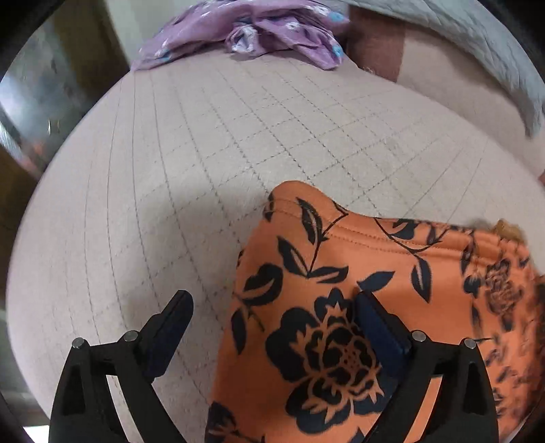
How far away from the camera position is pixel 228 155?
0.17 metres

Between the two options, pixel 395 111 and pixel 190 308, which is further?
pixel 395 111

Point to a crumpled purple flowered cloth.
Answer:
(245, 30)

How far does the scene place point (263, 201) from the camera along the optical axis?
0.15 metres

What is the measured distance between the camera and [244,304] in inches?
3.36

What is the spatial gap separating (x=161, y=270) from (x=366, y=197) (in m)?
0.16

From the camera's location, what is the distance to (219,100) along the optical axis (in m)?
0.21

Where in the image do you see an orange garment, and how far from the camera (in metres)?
[340, 357], 0.083 metres

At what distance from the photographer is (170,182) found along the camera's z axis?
0.519 ft

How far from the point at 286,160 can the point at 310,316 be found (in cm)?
12.3

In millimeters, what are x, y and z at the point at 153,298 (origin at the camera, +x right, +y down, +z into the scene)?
(-80, 43, 120)

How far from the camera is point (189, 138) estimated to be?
180 millimetres

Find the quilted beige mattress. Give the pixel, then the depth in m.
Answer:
[204, 153], 0.170 m

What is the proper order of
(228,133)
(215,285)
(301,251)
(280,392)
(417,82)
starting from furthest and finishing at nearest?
(417,82)
(228,133)
(215,285)
(301,251)
(280,392)

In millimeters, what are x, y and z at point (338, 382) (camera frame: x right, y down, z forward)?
(31, 70, 76)

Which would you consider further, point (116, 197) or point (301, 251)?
point (116, 197)

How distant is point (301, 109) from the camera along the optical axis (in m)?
0.20

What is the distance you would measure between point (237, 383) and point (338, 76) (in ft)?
1.19

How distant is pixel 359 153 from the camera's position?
170 mm

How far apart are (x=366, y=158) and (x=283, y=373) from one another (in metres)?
0.18
